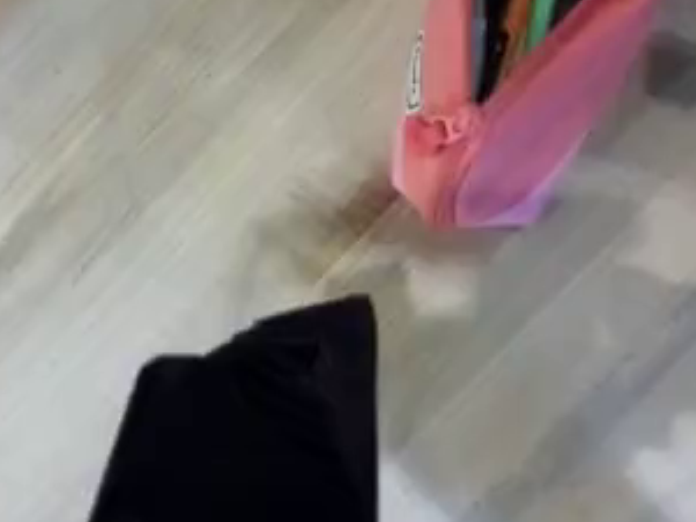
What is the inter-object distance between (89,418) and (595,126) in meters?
0.304

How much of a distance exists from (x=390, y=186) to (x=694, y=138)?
15.5 centimetres

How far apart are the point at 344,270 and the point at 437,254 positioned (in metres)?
0.049

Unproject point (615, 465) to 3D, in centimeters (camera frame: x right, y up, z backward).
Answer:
(13.5, -10.3, -42.1)

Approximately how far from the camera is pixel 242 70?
44.6 centimetres

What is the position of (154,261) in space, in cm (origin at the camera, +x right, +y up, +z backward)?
(-10.2, 0.0, -44.9)

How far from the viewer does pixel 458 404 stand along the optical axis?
1.412 ft

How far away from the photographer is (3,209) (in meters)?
0.459

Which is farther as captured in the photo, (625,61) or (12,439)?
(12,439)

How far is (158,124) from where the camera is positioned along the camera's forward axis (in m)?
0.450

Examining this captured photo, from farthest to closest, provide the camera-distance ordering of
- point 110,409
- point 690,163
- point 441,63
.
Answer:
point 110,409 > point 690,163 > point 441,63

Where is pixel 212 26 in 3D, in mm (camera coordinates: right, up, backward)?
(-71, 124, -448)

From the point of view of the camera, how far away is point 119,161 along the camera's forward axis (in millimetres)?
452

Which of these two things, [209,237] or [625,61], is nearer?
[625,61]

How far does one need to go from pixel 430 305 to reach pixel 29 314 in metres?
0.214

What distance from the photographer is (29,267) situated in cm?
45.6

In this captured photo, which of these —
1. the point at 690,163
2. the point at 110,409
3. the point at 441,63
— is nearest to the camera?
the point at 441,63

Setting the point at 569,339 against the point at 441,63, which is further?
the point at 569,339

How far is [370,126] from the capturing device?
0.438m

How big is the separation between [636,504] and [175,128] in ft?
1.003

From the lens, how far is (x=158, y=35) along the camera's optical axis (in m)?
0.451

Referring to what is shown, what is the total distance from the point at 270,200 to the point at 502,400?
158 millimetres

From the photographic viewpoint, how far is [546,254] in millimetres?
427
